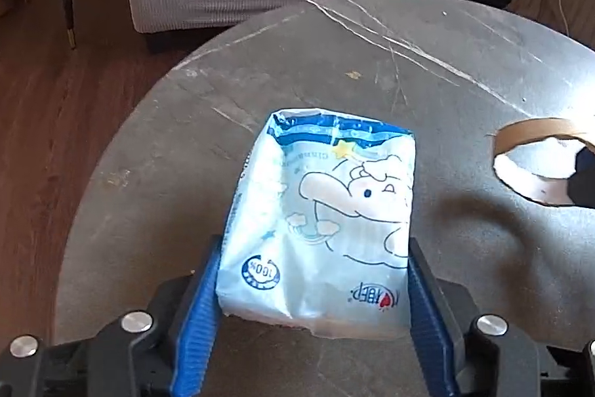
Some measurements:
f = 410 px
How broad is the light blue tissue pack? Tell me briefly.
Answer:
In reality, the light blue tissue pack is 53 millimeters wide.
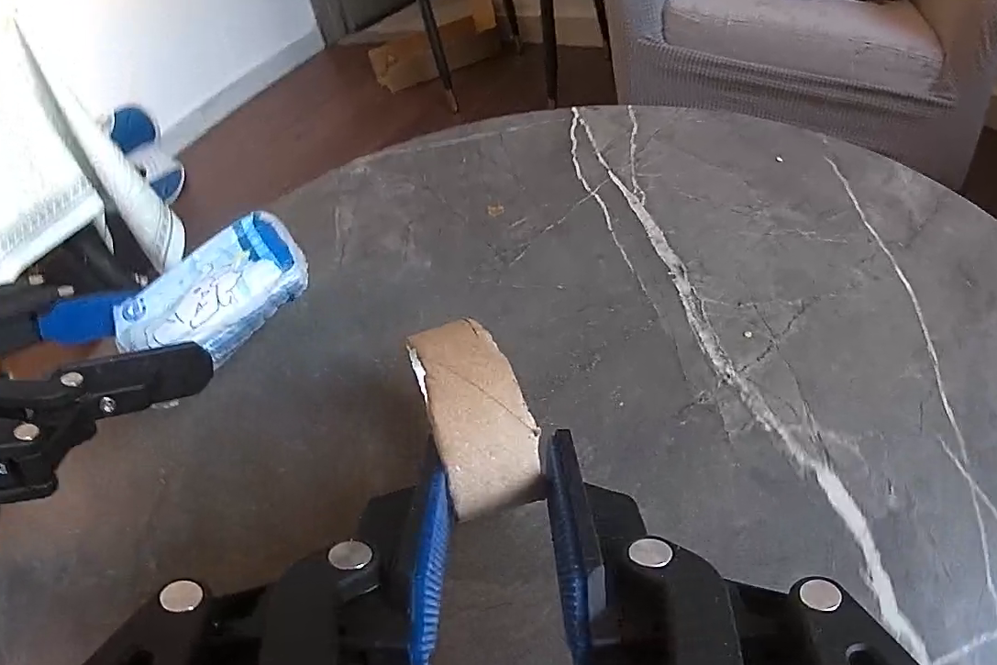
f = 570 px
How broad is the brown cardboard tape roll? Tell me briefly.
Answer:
In reality, the brown cardboard tape roll is 20 millimeters wide.
